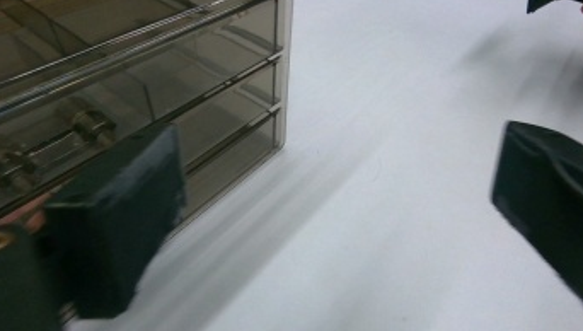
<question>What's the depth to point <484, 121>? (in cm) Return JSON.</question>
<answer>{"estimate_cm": 27.7}</answer>
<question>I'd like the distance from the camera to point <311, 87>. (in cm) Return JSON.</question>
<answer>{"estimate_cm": 29.6}</answer>
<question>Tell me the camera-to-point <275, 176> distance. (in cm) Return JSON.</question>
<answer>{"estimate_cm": 22.7}</answer>
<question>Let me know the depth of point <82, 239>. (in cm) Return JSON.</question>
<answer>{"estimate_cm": 6.6}</answer>
